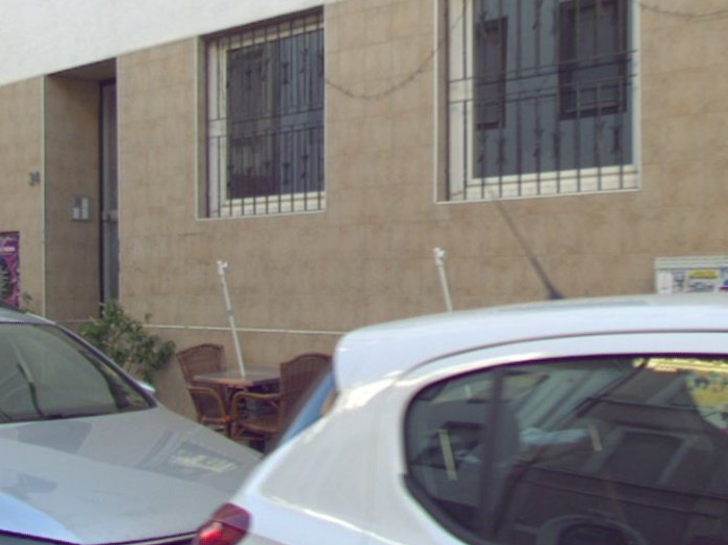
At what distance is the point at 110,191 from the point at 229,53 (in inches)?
98.0

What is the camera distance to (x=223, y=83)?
27.6 feet

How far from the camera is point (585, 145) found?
6225 millimetres

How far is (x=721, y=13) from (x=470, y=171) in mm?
1907

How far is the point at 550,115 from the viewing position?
6.44 m

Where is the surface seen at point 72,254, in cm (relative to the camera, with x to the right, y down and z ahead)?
(-283, -18, 1002)

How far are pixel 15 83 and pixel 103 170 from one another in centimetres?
118

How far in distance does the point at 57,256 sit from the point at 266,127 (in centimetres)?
259

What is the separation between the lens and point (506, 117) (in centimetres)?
683

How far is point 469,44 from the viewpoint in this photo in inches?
271

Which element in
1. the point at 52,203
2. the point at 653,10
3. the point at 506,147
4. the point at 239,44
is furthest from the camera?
the point at 52,203

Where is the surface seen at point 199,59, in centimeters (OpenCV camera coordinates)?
(-134, -167, 836)

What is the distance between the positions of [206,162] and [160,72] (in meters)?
0.92

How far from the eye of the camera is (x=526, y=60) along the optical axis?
6507 millimetres

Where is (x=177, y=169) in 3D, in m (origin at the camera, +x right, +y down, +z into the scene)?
(-1.54, -0.83, 8.55)

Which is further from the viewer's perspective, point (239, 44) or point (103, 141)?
point (103, 141)

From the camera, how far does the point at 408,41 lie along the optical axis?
692cm

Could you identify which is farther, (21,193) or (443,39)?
(21,193)

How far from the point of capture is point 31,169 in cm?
991

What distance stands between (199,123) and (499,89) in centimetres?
263

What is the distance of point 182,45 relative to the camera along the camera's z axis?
8.54 metres

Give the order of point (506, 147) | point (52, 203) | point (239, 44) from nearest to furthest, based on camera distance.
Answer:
point (506, 147), point (239, 44), point (52, 203)

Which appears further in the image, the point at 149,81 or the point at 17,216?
the point at 17,216
